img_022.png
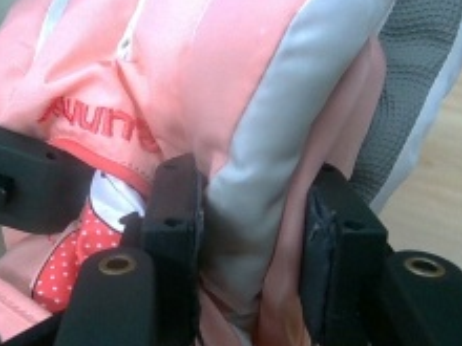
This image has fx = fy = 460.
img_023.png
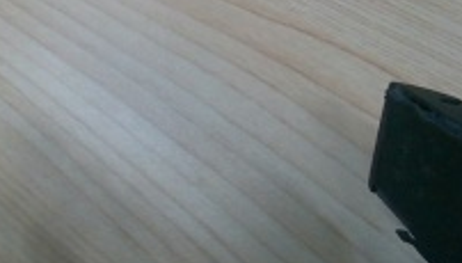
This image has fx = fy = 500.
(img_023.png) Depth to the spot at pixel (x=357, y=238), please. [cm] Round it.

12 cm

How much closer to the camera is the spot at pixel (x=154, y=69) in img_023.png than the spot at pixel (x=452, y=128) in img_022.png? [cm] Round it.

17 cm

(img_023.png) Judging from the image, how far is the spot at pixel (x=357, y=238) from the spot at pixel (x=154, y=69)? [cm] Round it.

6 cm

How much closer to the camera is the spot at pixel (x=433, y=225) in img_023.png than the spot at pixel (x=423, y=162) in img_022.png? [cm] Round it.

20 cm

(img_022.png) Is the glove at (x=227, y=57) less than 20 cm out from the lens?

yes

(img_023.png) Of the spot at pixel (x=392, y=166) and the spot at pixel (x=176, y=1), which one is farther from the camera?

the spot at pixel (x=176, y=1)

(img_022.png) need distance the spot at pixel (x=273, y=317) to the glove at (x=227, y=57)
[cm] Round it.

5 cm

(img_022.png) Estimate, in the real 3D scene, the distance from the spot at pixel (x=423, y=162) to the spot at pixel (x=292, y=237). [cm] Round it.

23 cm

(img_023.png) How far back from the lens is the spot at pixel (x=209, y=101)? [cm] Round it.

13 cm

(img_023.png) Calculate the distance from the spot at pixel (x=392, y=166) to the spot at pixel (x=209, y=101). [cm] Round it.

5 cm

